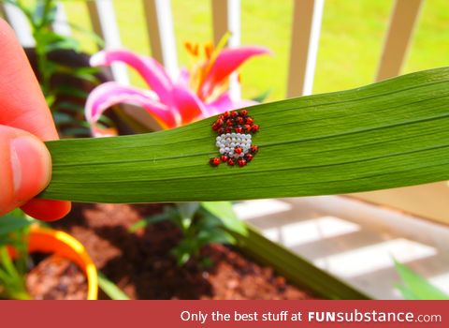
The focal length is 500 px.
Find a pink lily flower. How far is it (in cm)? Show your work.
Pixel: (167, 90)
Endpoints: (87, 99), (268, 52)
Apparent size = sqrt((268 - 87)^2 + (99 - 52)^2) = 187 px
True size: about 18.5 cm
Distance = focal length * true size / apparent size = 500 * 18.5 / 187 = 49.5 cm
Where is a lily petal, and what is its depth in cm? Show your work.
Pixel: (130, 97)
Endpoints: (88, 97), (175, 111)
Apparent size = sqrt((175 - 88)^2 + (111 - 97)^2) = 88 px
True size: about 8.6 cm
Distance = focal length * true size / apparent size = 500 * 8.6 / 88 = 48.9 cm
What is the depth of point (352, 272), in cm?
68.5
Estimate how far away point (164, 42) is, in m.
0.713
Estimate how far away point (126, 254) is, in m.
0.684
